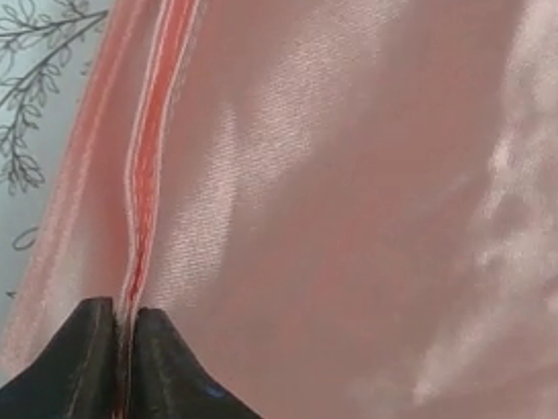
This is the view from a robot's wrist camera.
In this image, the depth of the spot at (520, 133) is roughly 21.3 cm.
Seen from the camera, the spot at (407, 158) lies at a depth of 20.6 cm.
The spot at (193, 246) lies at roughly 19.4 cm from the camera.
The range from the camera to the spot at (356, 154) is 20.2 cm.
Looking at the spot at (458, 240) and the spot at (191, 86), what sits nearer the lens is the spot at (191, 86).
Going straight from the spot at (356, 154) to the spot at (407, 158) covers 1.3 cm.
